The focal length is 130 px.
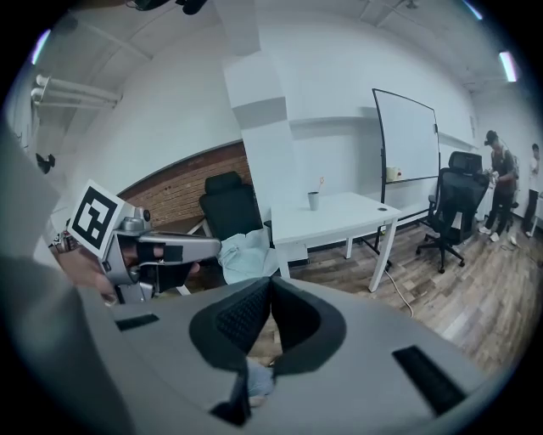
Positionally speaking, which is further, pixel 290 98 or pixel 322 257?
pixel 322 257

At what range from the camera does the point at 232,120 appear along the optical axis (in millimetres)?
969

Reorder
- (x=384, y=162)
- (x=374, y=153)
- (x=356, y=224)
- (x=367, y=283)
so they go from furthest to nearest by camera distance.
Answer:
(x=374, y=153) → (x=367, y=283) → (x=384, y=162) → (x=356, y=224)

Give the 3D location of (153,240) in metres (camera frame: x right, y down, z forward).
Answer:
(-0.128, 0.027, 0.109)

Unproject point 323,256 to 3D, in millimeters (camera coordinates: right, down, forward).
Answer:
(623, 483, 1429)

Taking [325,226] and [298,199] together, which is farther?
[298,199]

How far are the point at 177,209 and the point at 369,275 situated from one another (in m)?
2.276

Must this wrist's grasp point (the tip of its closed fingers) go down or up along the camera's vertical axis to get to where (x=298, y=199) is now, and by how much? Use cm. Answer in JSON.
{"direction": "up", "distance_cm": 20.4}

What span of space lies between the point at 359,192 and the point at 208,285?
203.5 cm

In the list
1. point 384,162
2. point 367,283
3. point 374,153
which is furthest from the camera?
point 374,153

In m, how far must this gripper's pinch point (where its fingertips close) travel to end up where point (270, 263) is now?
0.860

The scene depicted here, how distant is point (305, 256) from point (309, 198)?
0.752m

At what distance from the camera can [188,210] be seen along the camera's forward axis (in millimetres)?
1407

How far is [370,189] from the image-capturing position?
127.5cm

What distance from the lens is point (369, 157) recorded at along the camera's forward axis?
1148 mm

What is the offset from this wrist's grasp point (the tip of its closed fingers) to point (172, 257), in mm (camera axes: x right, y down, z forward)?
(-105, -5, 14)

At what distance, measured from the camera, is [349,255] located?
127.3cm

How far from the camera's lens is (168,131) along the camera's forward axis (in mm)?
967

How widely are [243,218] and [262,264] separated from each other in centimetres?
48.2

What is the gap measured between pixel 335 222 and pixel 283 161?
2.227 ft

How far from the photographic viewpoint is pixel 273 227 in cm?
74.0

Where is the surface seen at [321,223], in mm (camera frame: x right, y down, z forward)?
(269, 44, 665)

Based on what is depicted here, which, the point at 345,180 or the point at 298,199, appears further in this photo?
the point at 345,180

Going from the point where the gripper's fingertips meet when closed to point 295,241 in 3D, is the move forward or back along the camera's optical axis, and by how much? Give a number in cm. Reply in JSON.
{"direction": "forward", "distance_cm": 50.7}

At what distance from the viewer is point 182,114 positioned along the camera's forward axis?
91.6cm

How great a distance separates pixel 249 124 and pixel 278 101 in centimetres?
30.0

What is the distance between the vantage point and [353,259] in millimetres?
1252
